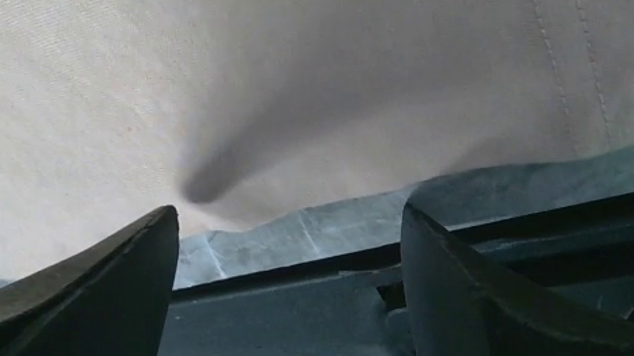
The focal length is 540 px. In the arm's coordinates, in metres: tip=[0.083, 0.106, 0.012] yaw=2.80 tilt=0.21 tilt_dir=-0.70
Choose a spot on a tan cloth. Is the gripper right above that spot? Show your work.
Tan cloth: at (243, 29)
Spot straight below the gripper: (291, 203)
Offset right in the picture ≈ -0.009 m
Offset up in the picture ≈ 0.056 m
Picture right, in the arm's axes = (cos(yaw), sin(yaw)) = (cos(2.80), sin(2.80)) = (-0.942, 0.335)
Picture up, in the arm's axes = (-sin(yaw), cos(yaw)) = (-0.335, -0.942)
Move = offset right × picture right + offset up × picture up = -0.009 × (-0.942, 0.335) + 0.056 × (-0.335, -0.942) = (-0.010, -0.056) m
Target = tip + move = (0.083, 0.106) + (-0.010, -0.056) = (0.073, 0.050) m
Distance to move = √((-0.010)² + (-0.056)²) = 0.057 m
Lined up (within 0.02 m)? 0.057 ≥ 0.02, so no
